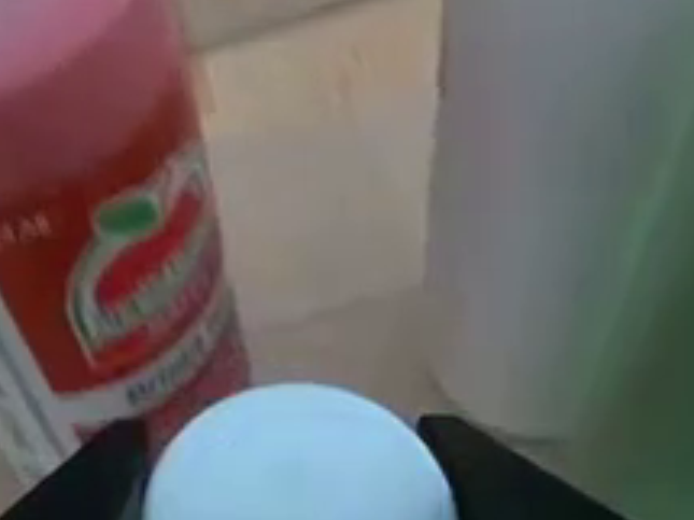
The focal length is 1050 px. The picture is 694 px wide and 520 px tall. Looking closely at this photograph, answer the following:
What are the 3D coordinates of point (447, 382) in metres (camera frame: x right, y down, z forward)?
(0.020, 0.026, 0.230)

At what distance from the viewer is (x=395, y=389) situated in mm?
239

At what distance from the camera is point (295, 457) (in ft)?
0.303

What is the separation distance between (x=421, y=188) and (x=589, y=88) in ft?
0.414

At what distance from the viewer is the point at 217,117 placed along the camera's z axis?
0.288 metres

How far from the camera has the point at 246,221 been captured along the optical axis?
0.877 ft

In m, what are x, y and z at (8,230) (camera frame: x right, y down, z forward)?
(-0.039, -0.003, 0.117)

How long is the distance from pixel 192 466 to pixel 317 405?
1.3cm

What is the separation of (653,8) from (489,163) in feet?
0.143

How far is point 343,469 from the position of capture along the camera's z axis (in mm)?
92

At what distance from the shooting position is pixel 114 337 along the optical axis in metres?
0.139

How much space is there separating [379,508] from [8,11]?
6.1cm

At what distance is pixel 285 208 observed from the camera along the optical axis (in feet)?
0.883

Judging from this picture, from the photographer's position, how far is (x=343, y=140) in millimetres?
282

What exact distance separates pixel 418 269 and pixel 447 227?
0.062m

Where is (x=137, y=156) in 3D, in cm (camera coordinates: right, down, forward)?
(-2.5, -1.2, 12.1)

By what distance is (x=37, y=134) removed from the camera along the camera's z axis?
10.9 centimetres
